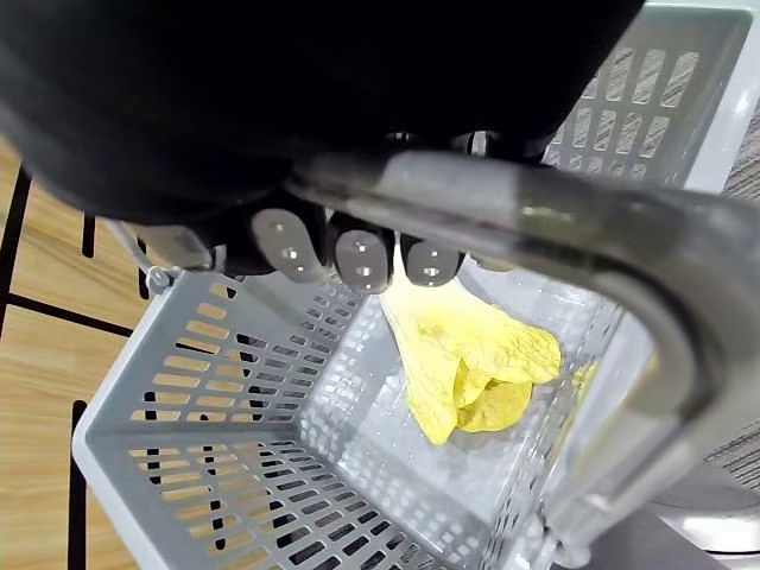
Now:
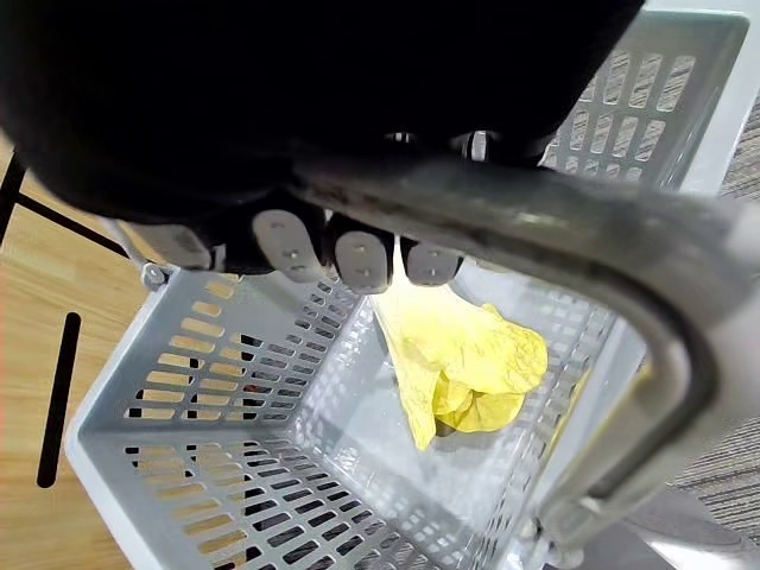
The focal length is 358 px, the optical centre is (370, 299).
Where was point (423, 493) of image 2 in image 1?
[475, 502]
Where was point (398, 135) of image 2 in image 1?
on the gripper
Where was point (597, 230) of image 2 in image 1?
on the gripper
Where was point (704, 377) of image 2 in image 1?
on the gripper
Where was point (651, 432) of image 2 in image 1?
on the gripper
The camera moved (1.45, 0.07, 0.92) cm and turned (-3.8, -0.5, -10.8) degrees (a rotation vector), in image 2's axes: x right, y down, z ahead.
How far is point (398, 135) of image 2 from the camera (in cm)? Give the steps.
In image 1: it moves with the camera, so can't triangulate
Estimated depth ≈ 5.6 cm
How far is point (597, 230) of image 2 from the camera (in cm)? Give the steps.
In image 1: it moves with the camera, so can't triangulate
Estimated depth ≈ 4.5 cm
